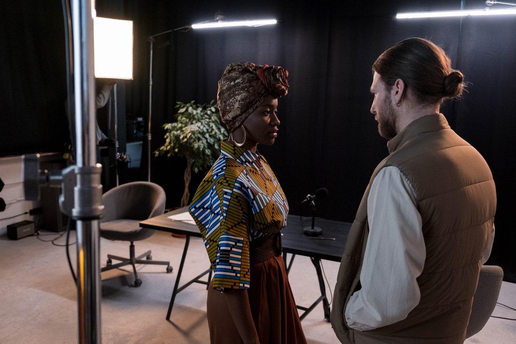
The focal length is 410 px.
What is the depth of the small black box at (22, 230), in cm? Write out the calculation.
Edges: (6, 234), (35, 226)
Actual span parallel to the image plane ≈ 32.7 cm
Span in pixels = √((35 − 6)² + (234 − 226)²) = 30 px
Distance from the camera = focal length × actual span ÷ span in pixels = 410 × 32.7 ÷ 30 = 446.9 cm
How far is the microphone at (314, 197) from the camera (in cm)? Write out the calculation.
Edges: (301, 202), (328, 193)
Actual span parallel to the image plane ≈ 17.4 cm
Span in pixels = √((328 − 301)² + (202 − 193)²) = 28 px
Distance from the camera = focal length × actual span ÷ span in pixels = 410 × 17.4 ÷ 28 = 254.8 cm
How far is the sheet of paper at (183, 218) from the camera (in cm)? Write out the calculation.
Edges: (167, 217), (195, 222)
Actual span parallel to the image plane ≈ 19.5 cm
Span in pixels = √((195 − 167)² + (222 − 217)²) = 28 px
Distance from the camera = focal length × actual span ÷ span in pixels = 410 × 19.5 ÷ 28 = 285.5 cm
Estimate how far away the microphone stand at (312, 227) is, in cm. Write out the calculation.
Edges: (310, 201), (319, 235)
Actual span parallel to the image plane ≈ 22.1 cm
Span in pixels = √((319 − 310)² + (235 − 201)²) = 35 px
Distance from the camera = focal length × actual span ÷ span in pixels = 410 × 22.1 ÷ 35 = 258.9 cm
